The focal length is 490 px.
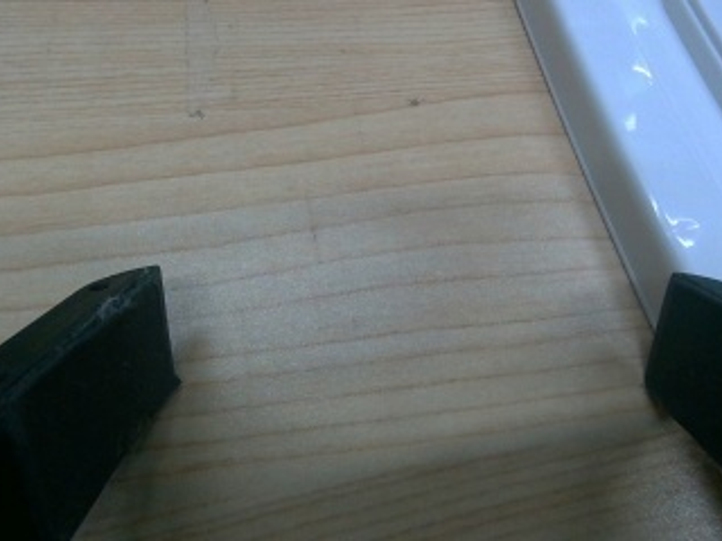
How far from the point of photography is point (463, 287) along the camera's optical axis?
10.5cm

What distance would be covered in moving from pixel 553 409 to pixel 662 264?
39 mm

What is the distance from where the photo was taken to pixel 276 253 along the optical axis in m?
0.108

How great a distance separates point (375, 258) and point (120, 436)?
0.059 meters

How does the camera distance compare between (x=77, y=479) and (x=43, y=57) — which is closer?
(x=77, y=479)

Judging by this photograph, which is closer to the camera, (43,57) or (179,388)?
(179,388)

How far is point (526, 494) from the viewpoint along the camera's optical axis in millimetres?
88

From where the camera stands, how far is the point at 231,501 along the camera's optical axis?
88 millimetres

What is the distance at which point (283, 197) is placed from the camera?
0.375ft

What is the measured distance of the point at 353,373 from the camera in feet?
0.319

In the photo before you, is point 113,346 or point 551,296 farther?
point 551,296

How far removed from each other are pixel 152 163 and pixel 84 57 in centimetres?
4.3

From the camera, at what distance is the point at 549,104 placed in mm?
126

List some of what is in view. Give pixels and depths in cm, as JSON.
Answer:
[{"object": "wood-grain counter", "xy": [280, 170], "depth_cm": 11.8}]

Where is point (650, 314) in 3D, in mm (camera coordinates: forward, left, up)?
(102, -61, -9)

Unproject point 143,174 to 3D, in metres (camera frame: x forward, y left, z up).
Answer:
(0.117, 0.052, 0.023)

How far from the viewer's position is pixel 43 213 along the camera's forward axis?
11.3 cm
